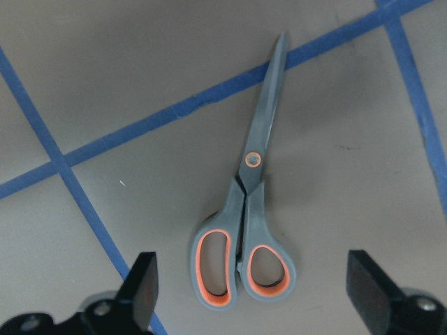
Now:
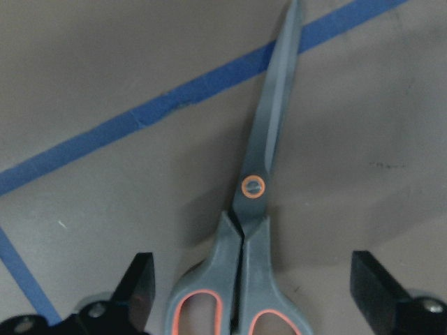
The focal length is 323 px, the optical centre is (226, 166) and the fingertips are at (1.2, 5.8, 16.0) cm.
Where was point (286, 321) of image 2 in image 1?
[274, 253]
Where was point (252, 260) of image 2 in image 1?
[251, 209]
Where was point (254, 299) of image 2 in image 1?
[252, 237]
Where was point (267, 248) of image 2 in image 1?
[261, 202]
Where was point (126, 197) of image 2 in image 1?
[164, 165]
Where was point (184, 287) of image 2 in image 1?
[205, 227]
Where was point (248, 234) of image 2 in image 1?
[249, 191]
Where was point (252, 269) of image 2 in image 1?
[251, 216]
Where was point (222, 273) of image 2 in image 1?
[231, 218]
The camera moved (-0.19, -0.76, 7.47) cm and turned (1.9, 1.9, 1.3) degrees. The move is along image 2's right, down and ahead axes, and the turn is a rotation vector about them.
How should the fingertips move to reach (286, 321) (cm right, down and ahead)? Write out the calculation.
Match in image 1: (274, 253)
Lens distortion: small
Corrected for the turn = (274, 253) rotated by (-1.9, -1.9, -1.3) degrees = (266, 263)
Parallax in y = 263 − 321 = -58 px
Pixels from centre = 263 − 166 = 97 px
Depth = (focal length × move down − pixels from centre × move ahead) ÷ parallax = (323 × (-0.76) − 97 × 7.47) ÷ (-58) = (-245.48 − 724.59) ÷ (-58) = -970.07 ÷ (-58) = 16.7 cm
Right of the camera = (x − centre x) × depth ÷ focal length = (286 − 226) × 16.7 ÷ 323 = 3.1 cm
Down from the camera = (y − centre y) × depth ÷ focal length = (321 − 166) × 16.7 ÷ 323 = 8.0 cm
From the fingertips = (right, down, depth) − fingertips = (3.1, 8.0, 16.7) − (1.2, 5.8, 16.0) = (1.9, 2.2, 0.7) cm
Between the fingers? no
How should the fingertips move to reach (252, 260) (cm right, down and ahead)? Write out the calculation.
Match in image 1: (251, 209)
Lens distortion: small
Corrected for the turn = (251, 209) rotated by (-1.9, -1.9, -1.3) degrees = (241, 219)
Parallax in y = 219 − 260 = -41 px
Pixels from centre = 219 − 166 = 53 px
Depth = (focal length × move down − pixels from centre × move ahead) ÷ parallax = (323 × (-0.76) − 53 × 7.47) ÷ (-41) = (-245.48 − 395.91) ÷ (-41) = -641.39 ÷ (-41) = 15.6 cm
Right of the camera = (x − centre x) × depth ÷ focal length = (252 − 226) × 15.6 ÷ 323 = 1.3 cm
Down from the camera = (y − centre y) × depth ÷ focal length = (260 − 166) × 15.6 ÷ 323 = 4.5 cm
From the fingertips = (right, down, depth) − fingertips = (1.3, 4.5, 15.6) − (1.2, 5.8, 16.0) = (0.1, -1.3, -0.4) cm
Between the fingers? maybe
